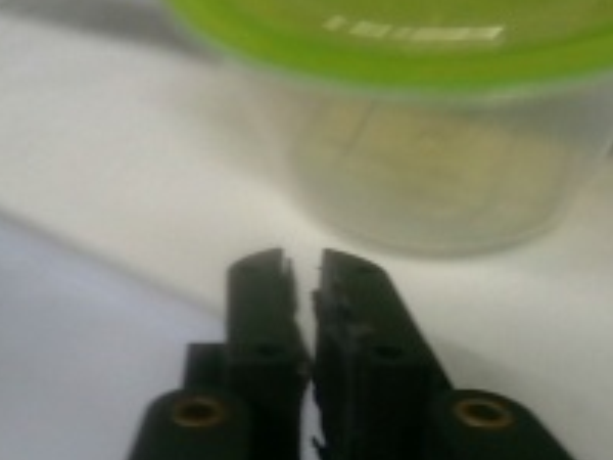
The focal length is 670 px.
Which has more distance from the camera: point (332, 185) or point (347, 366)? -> Looks like point (332, 185).
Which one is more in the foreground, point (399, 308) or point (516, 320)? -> Point (399, 308), I think.
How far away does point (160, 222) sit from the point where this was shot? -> That's 6.7 inches.
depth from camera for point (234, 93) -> Depth: 7.8 inches.
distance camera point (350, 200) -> Close to 6.5 inches.
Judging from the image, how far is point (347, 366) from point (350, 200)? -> About 3.4 inches apart.
